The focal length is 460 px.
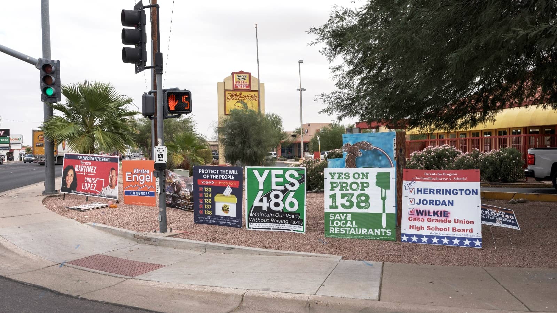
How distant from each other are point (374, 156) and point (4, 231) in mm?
8042

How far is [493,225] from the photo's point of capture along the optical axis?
26.2ft

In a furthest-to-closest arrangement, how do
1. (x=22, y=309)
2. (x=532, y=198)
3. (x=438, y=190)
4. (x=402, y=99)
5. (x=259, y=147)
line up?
(x=259, y=147) > (x=532, y=198) > (x=402, y=99) > (x=438, y=190) > (x=22, y=309)

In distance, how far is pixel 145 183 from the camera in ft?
43.1

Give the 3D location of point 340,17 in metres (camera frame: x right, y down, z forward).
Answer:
(1.65, -3.65, 12.05)

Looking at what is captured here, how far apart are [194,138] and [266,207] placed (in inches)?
661

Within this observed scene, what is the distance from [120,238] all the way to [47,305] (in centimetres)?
388

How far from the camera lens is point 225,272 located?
6762mm

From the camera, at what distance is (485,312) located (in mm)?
5004

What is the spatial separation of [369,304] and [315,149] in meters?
68.8

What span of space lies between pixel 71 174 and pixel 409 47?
38.7 feet

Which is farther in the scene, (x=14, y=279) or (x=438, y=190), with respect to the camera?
(x=438, y=190)

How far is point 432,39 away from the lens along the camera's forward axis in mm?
7789

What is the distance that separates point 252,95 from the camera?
54.5 metres

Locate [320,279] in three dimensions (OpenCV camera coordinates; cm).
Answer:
(57, 168, 624)

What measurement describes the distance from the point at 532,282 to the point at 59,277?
6.55 m

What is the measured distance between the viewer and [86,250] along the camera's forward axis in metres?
8.31

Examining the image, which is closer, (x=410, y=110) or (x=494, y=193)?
(x=410, y=110)

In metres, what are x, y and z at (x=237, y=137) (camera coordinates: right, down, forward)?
(-2.51, -1.14, 28.08)

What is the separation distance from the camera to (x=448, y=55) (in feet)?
24.8

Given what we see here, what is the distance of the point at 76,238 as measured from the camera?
30.3ft

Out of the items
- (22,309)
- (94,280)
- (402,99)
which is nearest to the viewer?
(22,309)
